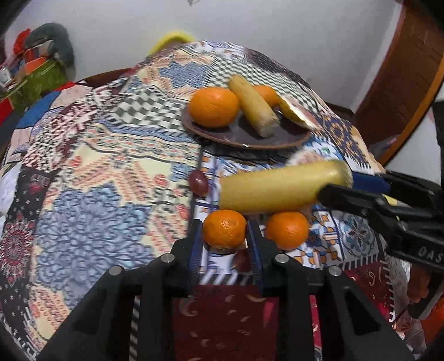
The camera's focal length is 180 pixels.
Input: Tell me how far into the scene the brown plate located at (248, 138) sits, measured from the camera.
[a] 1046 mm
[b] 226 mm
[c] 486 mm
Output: [b]
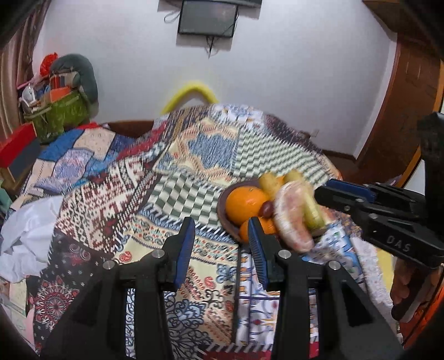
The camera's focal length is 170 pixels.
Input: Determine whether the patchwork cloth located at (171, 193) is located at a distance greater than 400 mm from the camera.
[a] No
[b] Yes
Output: [a]
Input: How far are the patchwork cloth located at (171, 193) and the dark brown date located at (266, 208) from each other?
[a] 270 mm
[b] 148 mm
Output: [b]
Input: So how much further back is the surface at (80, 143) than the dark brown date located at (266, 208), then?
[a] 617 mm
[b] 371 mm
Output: [b]
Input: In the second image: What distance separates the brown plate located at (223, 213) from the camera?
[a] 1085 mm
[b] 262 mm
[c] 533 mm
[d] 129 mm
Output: [b]
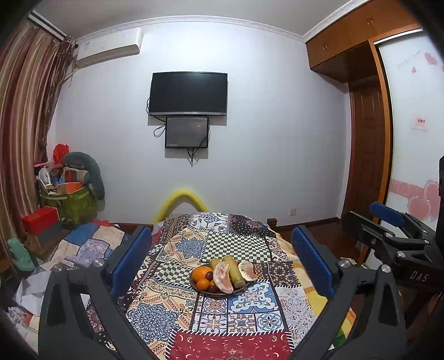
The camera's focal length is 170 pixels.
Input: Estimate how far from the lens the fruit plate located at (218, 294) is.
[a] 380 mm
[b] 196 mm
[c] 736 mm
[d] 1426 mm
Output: [a]
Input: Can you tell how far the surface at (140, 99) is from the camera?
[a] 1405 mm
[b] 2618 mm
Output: [a]
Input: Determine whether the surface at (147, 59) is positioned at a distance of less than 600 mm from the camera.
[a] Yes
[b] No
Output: [b]
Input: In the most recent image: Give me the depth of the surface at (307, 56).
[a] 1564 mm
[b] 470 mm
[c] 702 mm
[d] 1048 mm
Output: [a]
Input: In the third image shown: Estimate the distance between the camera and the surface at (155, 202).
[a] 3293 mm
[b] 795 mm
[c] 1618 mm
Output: [c]
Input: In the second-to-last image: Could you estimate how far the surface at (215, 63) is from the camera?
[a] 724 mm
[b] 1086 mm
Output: [b]
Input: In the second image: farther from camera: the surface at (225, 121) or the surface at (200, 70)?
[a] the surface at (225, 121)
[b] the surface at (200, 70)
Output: [b]
